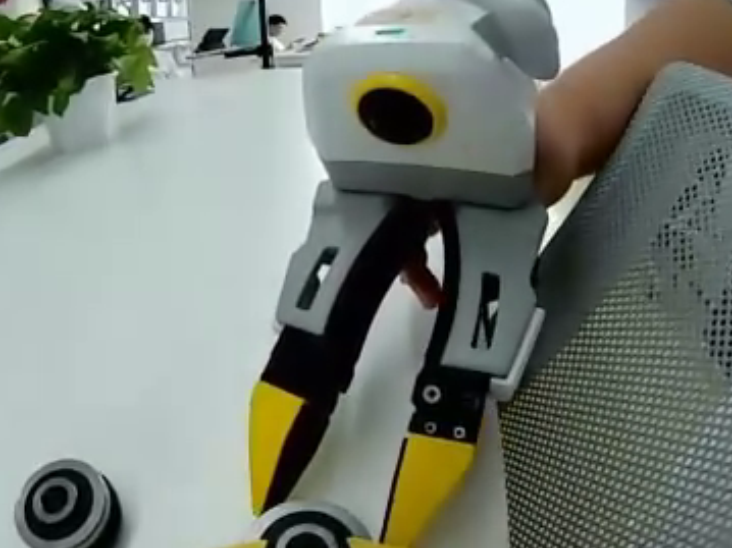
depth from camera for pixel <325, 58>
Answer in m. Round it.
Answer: Roughly 0.11 metres.
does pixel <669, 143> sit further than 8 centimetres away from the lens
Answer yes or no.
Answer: Yes.
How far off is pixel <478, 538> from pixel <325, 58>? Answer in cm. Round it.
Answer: Roughly 17 centimetres.
